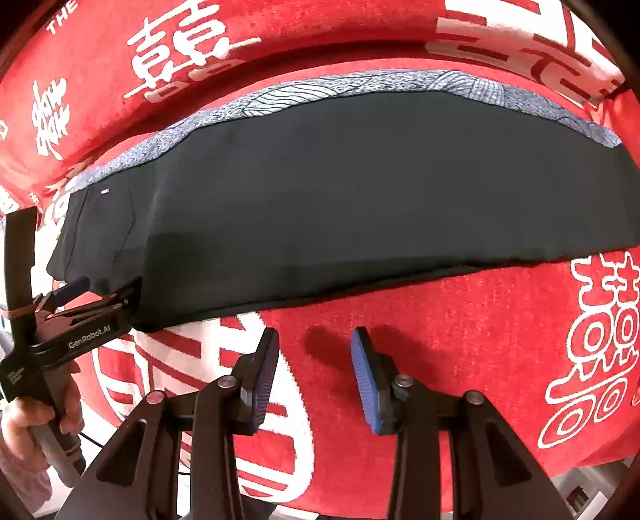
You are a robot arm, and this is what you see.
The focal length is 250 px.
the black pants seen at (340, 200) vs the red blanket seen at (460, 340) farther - The black pants.
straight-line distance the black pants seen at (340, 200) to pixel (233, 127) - 5.0 in.
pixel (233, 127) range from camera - 7.4 in.
